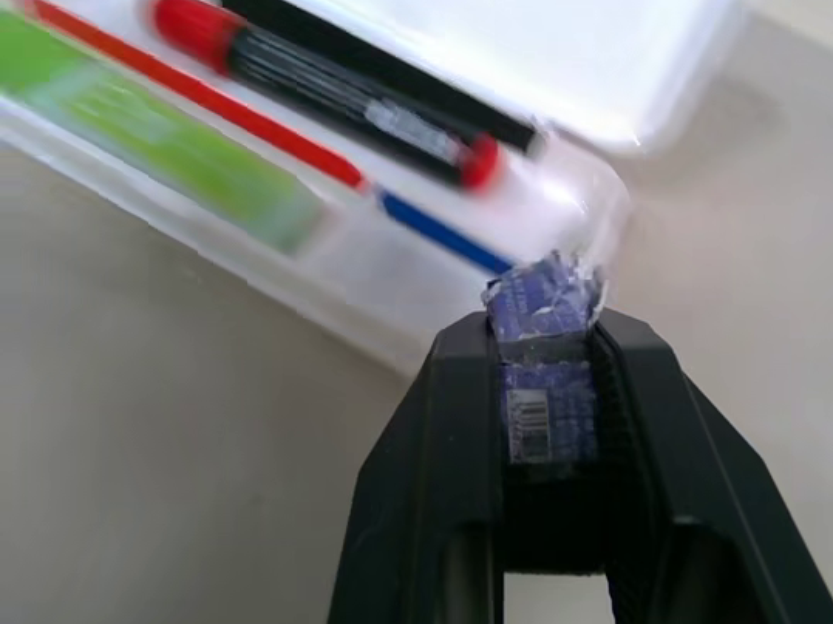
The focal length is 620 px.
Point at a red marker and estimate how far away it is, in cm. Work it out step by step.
Pixel: (448, 149)
Opposite edges: (152, 9), (497, 172)
Span in pixels = √((497 - 152)² + (172 - 9)²) = 382 px
Actual span ≈ 12.5 cm
Depth = focal length · actual span / span in pixels = 620 · 12.5 / 382 = 20.3 cm
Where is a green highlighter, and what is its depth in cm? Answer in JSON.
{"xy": [156, 144], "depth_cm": 17.5}
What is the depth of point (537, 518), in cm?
7.1
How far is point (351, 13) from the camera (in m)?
0.199
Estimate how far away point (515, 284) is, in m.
0.093
